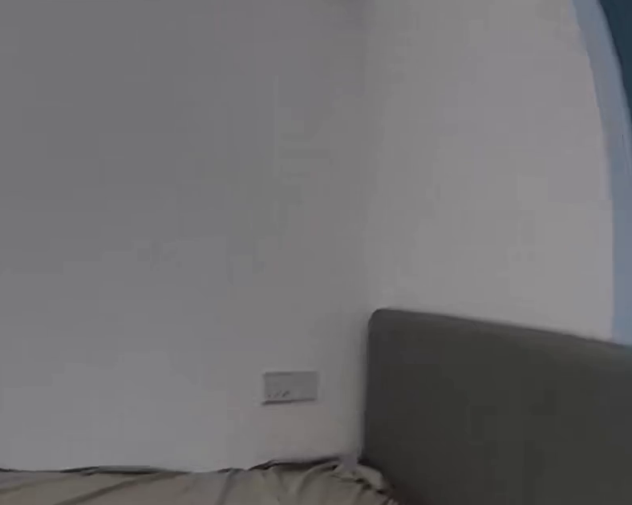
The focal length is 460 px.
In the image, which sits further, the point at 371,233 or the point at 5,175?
the point at 371,233

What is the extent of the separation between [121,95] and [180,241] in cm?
46.6

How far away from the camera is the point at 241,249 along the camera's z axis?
1.30 m

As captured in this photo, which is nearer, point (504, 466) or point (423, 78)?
point (504, 466)

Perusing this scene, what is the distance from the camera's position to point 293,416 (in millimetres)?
1326

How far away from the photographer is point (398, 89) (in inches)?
53.63

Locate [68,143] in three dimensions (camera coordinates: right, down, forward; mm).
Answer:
(-660, -337, 1140)

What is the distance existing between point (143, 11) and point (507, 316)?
127.9 centimetres

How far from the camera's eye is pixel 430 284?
1.21m

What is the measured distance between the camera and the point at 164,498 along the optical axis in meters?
0.99

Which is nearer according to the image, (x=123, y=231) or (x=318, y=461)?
(x=123, y=231)

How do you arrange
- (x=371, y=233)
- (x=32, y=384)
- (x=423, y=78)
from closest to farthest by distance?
(x=32, y=384) → (x=423, y=78) → (x=371, y=233)

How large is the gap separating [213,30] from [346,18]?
45.9 cm

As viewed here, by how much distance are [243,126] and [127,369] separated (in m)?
0.78

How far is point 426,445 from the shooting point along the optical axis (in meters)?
1.06

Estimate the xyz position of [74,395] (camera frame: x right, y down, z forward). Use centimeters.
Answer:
(-66.5, 38.6, 109.2)

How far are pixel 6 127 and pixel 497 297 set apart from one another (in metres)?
1.33

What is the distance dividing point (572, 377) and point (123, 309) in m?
1.07

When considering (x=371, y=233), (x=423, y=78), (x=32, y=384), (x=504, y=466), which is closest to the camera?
(x=504, y=466)

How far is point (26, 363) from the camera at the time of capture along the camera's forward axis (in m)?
1.05

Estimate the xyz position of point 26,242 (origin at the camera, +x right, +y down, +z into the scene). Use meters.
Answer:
(-0.773, -0.060, 1.077)

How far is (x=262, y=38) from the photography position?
1.37 metres

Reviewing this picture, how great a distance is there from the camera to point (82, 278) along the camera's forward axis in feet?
3.70
